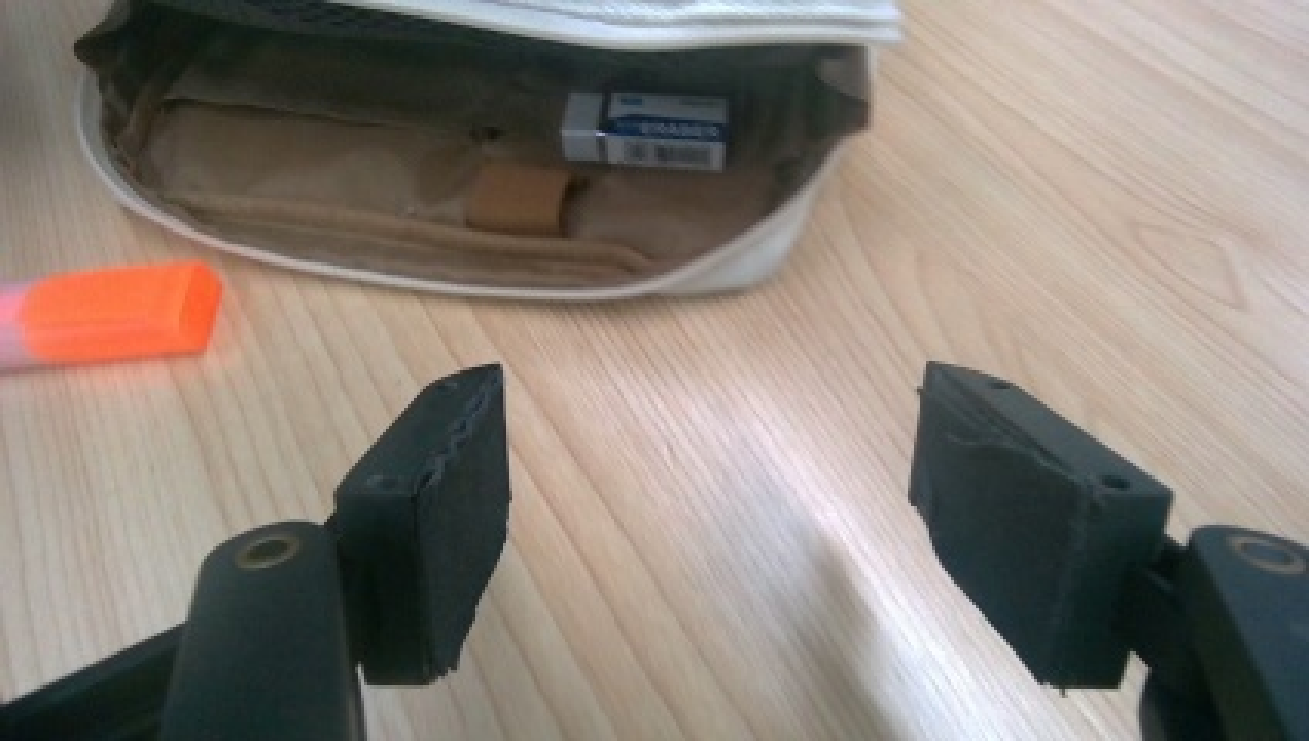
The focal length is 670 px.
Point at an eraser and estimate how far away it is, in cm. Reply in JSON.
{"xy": [646, 128], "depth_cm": 17.5}
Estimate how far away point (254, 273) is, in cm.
18.5
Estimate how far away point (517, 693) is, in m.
0.131
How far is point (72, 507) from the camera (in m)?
0.156
